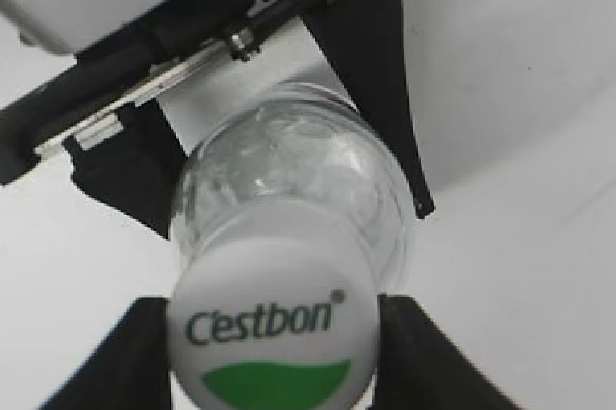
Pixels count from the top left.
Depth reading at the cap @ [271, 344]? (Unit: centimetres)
10 cm
